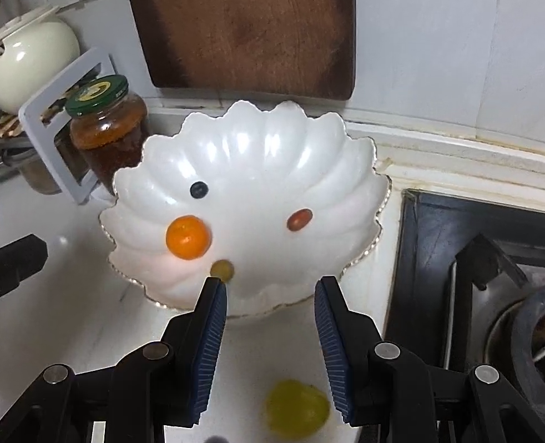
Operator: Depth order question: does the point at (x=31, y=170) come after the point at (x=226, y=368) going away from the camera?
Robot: yes
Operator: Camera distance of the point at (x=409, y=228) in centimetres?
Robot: 33.9
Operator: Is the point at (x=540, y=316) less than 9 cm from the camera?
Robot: no
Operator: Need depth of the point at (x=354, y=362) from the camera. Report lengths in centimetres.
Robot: 7.8
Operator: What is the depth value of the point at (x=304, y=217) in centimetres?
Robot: 34.5
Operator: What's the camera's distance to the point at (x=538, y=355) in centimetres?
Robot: 19.3
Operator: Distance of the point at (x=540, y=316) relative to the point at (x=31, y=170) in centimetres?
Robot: 62.2
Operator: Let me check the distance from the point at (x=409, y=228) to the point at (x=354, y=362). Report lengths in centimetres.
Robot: 28.9
